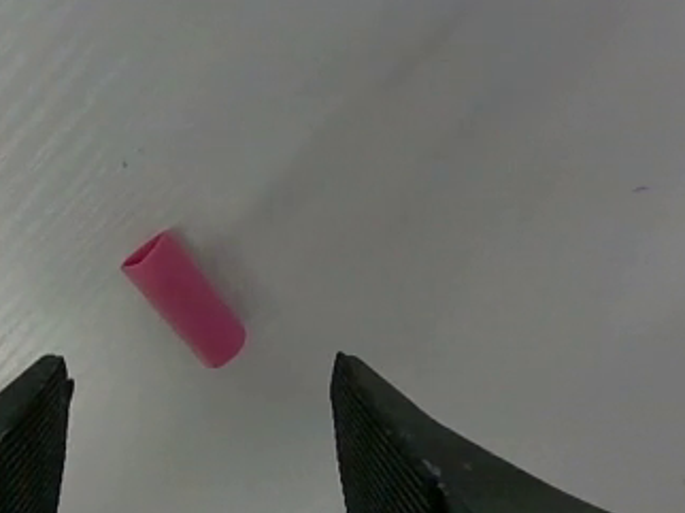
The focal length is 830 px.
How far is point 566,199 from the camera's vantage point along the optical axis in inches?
7.78

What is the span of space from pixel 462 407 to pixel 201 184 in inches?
3.33

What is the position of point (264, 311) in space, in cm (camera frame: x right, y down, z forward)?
(-1.8, 1.3, 19.0)

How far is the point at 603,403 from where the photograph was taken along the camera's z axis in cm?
21.7

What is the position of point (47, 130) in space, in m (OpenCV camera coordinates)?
(-0.061, -0.026, 0.167)

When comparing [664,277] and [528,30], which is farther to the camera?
[664,277]

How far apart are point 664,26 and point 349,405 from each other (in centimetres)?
11.4

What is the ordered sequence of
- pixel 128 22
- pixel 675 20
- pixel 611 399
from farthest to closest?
1. pixel 611 399
2. pixel 675 20
3. pixel 128 22

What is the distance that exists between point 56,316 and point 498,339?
0.340ft

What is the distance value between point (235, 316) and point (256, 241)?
0.018 metres

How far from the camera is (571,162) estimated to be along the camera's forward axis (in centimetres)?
19.5

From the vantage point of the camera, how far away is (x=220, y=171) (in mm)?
178

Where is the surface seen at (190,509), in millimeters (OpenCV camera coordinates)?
(-37, 63, 201)

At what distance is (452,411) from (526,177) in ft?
0.193

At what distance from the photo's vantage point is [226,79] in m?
0.173

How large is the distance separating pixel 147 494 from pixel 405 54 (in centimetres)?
11.9

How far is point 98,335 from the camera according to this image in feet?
0.600

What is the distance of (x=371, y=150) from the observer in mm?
184

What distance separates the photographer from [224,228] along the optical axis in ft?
0.597

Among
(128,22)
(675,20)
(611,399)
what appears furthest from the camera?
(611,399)

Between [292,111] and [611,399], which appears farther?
[611,399]

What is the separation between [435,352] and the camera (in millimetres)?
202

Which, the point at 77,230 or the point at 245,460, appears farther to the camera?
the point at 245,460
